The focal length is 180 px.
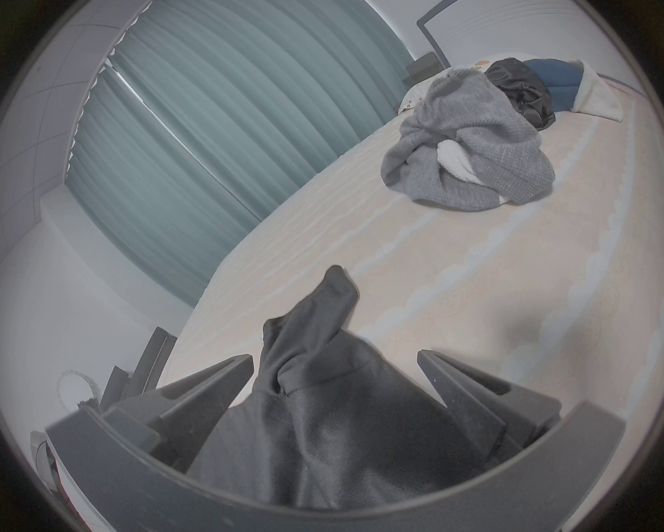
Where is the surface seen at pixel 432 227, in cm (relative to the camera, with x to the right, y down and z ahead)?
(10.1, -3.8, 16.4)

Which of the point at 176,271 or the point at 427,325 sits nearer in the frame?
the point at 427,325

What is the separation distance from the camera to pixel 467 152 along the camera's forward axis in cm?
13.6

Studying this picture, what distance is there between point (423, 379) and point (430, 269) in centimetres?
8.5

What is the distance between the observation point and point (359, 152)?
64.5 centimetres

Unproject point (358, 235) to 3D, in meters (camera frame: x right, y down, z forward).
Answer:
(0.037, -0.042, 0.242)

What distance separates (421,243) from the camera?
0.530 ft

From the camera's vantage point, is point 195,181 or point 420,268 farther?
point 195,181

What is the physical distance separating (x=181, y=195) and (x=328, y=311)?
5.685 feet

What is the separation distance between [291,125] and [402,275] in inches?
52.54

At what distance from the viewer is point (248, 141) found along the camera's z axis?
3.422ft

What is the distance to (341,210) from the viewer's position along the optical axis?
13.47 inches

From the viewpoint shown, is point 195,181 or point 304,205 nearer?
point 304,205

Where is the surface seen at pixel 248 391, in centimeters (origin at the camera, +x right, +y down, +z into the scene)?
(-9.8, 14.8, 17.4)

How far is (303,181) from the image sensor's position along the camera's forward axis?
1.264 metres

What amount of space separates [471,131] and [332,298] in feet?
0.717

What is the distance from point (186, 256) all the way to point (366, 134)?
6.473 feet

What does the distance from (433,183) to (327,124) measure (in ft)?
4.076

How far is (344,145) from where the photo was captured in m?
1.129

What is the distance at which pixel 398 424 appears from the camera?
7.6 centimetres

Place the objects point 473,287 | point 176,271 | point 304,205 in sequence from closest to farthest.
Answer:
point 473,287, point 304,205, point 176,271

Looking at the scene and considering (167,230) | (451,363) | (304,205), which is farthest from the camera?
(167,230)

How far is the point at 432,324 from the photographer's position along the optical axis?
111mm
